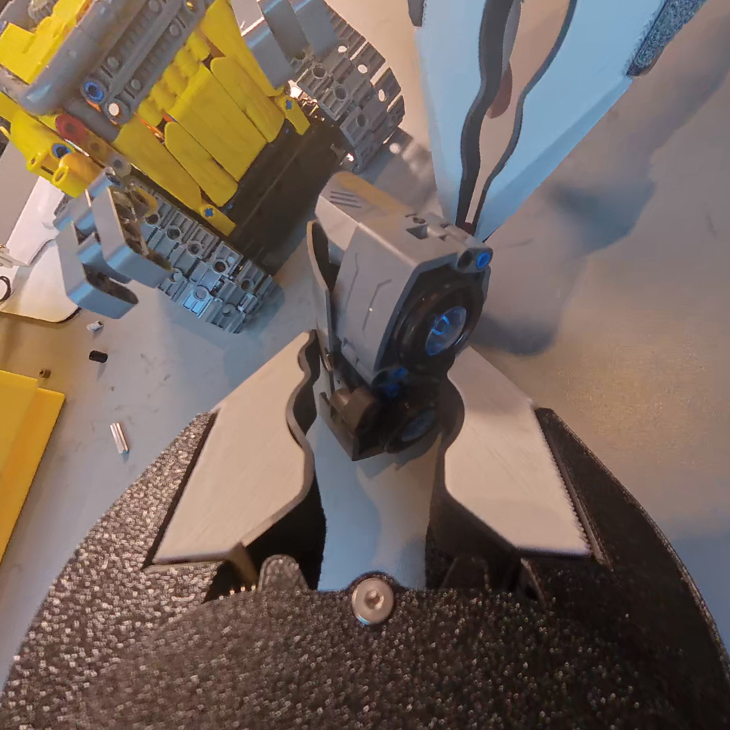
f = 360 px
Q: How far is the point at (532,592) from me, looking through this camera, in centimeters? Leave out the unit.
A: 5.8
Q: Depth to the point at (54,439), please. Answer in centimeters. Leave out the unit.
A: 27.0
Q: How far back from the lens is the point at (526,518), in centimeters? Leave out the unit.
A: 6.6
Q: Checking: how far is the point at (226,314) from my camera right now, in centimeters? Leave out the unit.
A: 19.2
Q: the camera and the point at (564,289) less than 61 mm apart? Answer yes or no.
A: no
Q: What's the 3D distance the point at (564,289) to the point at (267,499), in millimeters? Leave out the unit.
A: 140
